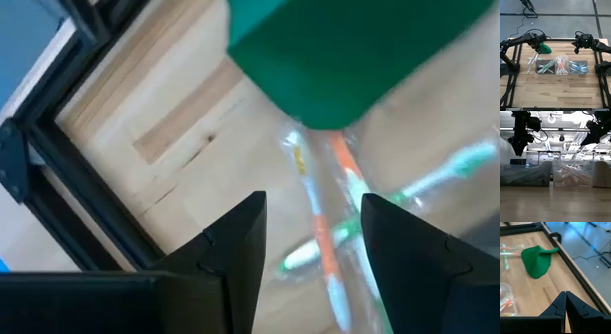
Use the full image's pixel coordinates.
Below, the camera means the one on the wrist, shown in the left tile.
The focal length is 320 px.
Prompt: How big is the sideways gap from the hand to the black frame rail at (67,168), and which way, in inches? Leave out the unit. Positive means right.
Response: -8.3

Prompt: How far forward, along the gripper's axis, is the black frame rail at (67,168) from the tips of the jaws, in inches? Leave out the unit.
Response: 6.9

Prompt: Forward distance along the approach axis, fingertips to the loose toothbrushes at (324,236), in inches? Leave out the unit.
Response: 5.2

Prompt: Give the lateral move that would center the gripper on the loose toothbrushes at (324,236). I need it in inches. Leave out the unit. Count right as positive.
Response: 0.9

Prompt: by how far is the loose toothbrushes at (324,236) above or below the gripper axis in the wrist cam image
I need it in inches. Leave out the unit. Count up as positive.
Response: -3.8

